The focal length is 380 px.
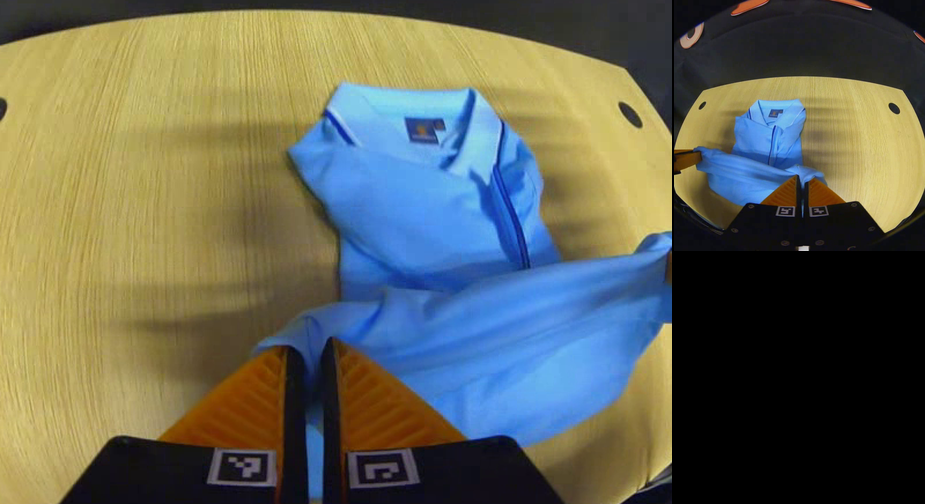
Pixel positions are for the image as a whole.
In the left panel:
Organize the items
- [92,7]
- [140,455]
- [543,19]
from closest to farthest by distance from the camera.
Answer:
[140,455]
[92,7]
[543,19]

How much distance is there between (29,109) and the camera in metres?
0.256

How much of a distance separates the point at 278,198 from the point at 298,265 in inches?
2.38

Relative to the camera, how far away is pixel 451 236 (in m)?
0.269

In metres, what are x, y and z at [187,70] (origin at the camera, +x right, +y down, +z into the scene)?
(-0.148, -0.204, 0.306)

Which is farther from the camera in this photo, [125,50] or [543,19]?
[543,19]

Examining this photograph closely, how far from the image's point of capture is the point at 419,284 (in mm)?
253

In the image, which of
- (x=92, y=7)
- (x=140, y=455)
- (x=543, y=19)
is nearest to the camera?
(x=140, y=455)

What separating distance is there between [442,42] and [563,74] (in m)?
0.211

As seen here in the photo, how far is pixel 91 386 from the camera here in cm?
19.6

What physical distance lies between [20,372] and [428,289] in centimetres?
30.9

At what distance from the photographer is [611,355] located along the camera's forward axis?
0.206m

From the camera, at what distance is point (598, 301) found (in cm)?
20.6

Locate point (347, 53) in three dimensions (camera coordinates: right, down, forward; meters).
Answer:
(0.016, -0.241, 0.346)

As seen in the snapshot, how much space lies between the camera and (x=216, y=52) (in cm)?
31.9

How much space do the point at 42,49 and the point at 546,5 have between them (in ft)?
2.204

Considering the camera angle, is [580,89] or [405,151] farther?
[580,89]

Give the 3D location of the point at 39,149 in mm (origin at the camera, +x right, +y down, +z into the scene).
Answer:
(-271, -97, 247)

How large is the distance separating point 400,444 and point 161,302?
195 millimetres

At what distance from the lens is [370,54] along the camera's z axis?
0.351 m

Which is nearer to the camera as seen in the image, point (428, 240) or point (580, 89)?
point (428, 240)

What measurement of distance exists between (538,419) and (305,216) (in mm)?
241

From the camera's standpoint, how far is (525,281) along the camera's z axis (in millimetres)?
199
